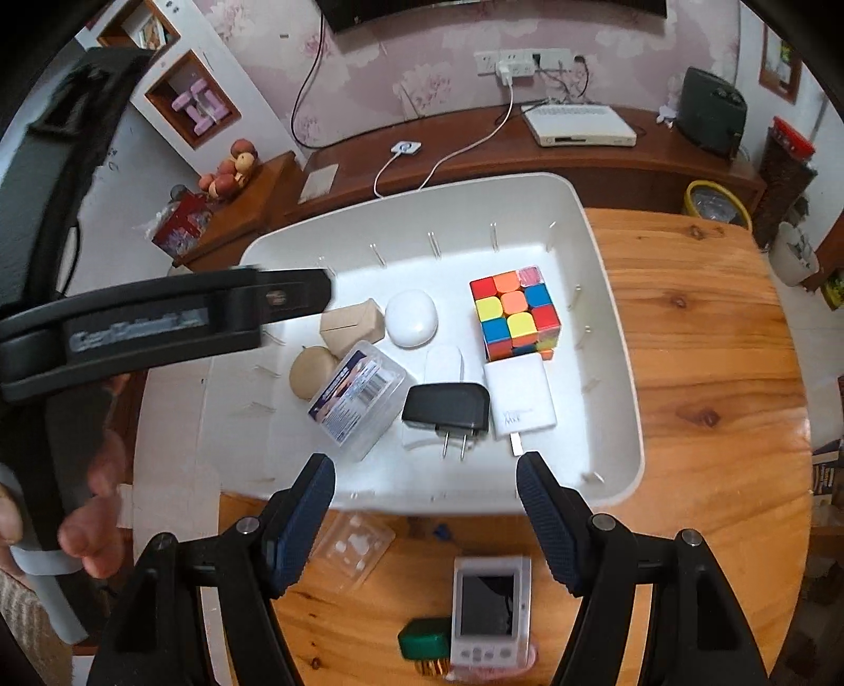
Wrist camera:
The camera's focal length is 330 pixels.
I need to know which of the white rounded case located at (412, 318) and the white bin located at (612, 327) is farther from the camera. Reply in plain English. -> Looking at the white rounded case located at (412, 318) and the white bin located at (612, 327), the one further back is the white rounded case.
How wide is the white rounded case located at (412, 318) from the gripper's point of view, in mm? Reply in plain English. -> The white rounded case located at (412, 318) is approximately 46 mm in width.
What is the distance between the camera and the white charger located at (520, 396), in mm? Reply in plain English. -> Seen from the camera, the white charger located at (520, 396) lies at a depth of 219 mm.
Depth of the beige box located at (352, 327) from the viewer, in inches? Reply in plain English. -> The beige box located at (352, 327) lies at roughly 11.0 in from the camera.
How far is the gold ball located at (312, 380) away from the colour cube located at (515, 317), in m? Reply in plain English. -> The gold ball located at (312, 380) and the colour cube located at (515, 317) are 0.184 m apart.
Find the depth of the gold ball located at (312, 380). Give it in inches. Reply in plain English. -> From where the picture was taken, the gold ball located at (312, 380) is about 11.1 in away.
